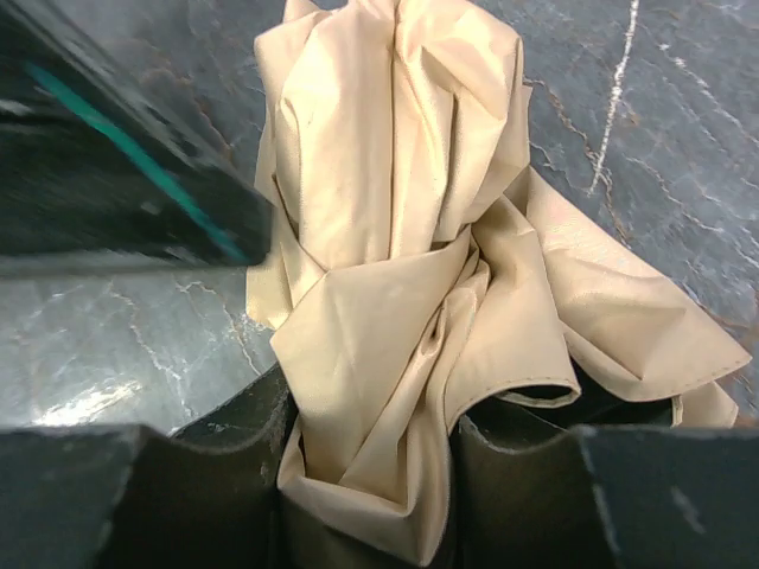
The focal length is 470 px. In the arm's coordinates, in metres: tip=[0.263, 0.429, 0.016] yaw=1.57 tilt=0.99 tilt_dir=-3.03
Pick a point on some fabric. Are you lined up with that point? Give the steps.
Fabric: pixel (431, 283)
Going straight down, the gripper lands at: (370, 341)
Error right in the picture ≈ 0.022 m
Error up in the picture ≈ 0.012 m
Picture right, in the arm's axes = (cos(yaw), sin(yaw)) = (cos(1.57), sin(1.57)) = (0.001, 1.000)
Picture up, in the arm's axes = (-sin(yaw), cos(yaw)) = (-1.000, 0.001)
Move = error right * picture right + error up * picture up = 0.022 * (0.001, 1.000) + 0.012 * (-1.000, 0.001) = (-0.012, 0.022) m
New position = tip + move = (0.263, 0.429) + (-0.012, 0.022) = (0.251, 0.451) m
Length of the move = sqrt((-0.012)^2 + 0.022^2) = 0.025 m
Lined up (within 0.02 m)? 0.025 >= 0.02, so no
